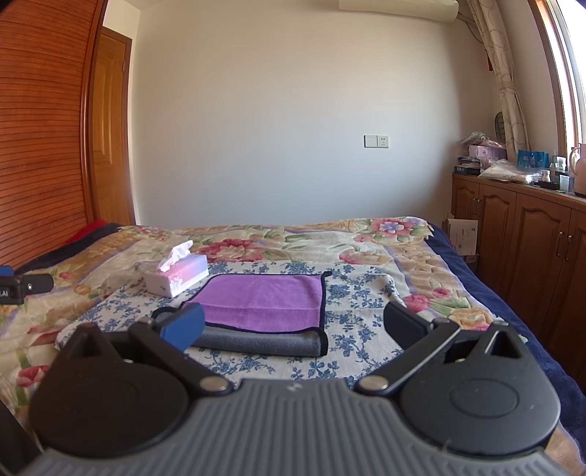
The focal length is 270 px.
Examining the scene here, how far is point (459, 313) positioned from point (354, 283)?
0.254 m

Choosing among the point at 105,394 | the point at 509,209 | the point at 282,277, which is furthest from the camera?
the point at 509,209

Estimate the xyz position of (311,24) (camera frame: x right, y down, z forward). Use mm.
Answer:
(121, -1546, 1487)

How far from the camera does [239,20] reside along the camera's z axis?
1511 millimetres

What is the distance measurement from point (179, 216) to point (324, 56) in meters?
1.623

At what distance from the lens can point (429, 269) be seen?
2.295ft

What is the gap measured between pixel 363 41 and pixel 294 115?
0.775 m

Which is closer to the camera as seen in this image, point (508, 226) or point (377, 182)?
point (508, 226)

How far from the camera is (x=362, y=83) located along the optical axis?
159.7 cm

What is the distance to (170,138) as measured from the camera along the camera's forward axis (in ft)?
6.004

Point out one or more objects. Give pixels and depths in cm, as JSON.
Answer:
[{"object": "towel", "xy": [267, 298], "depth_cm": 55.1}]

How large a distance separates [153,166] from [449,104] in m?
2.310

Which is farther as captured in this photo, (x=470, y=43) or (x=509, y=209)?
(x=470, y=43)

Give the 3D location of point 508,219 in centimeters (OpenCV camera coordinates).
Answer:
(107.0, -10.4, 105.0)

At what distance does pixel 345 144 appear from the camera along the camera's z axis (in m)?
1.736

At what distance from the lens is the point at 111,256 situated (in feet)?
2.690

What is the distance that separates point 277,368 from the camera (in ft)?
1.146

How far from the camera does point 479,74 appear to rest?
4.664 feet
